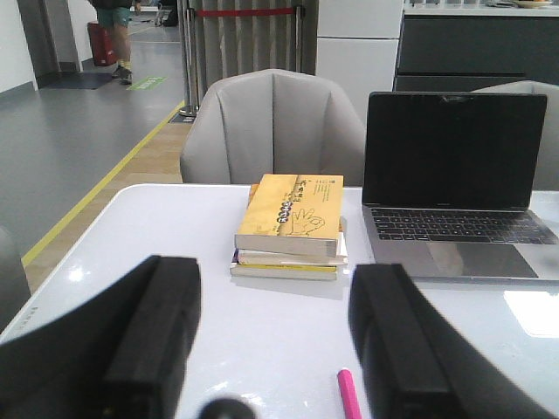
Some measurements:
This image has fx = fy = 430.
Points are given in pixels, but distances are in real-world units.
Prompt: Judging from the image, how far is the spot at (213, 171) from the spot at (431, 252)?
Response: 23.1 inches

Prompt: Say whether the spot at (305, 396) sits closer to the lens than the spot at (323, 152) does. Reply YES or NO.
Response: YES

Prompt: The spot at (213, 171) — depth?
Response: 42.0 inches

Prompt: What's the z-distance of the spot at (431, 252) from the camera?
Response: 26.0 inches

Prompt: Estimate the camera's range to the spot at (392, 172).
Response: 30.5 inches

